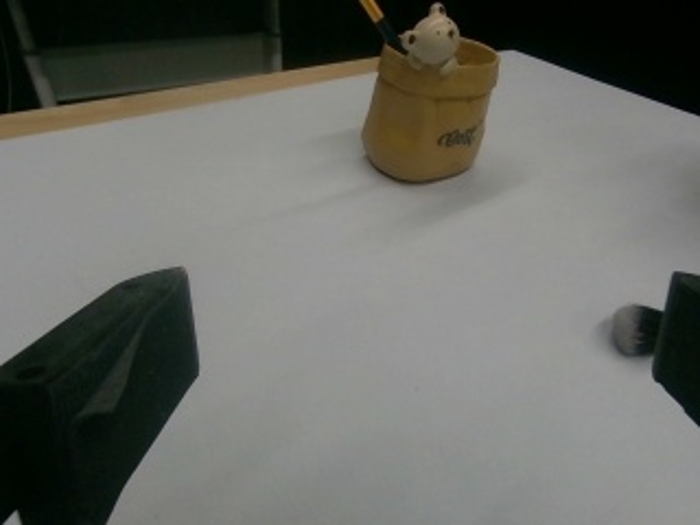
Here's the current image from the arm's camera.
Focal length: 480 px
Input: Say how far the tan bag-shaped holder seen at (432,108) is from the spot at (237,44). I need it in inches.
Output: Approximately 61.7 in.
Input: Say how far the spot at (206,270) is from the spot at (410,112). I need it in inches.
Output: Approximately 6.0 in.
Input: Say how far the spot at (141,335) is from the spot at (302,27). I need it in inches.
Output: Approximately 72.0 in.
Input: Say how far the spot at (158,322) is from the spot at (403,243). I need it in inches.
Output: Approximately 7.9 in.
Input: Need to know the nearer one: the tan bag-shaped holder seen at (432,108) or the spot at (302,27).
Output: The tan bag-shaped holder seen at (432,108).
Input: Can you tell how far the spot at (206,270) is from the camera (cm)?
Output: Approximately 24.0 cm.
